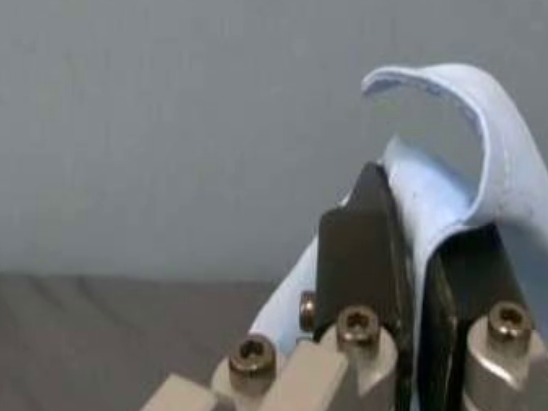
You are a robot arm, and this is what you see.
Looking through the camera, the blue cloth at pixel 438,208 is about 11.6 centimeters away.
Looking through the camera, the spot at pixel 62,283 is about 59.1 centimeters away.
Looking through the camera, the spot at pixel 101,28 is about 51.0 centimeters away.
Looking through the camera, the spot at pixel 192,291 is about 59.8 centimeters away.
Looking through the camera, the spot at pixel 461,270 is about 10.3 centimeters away.
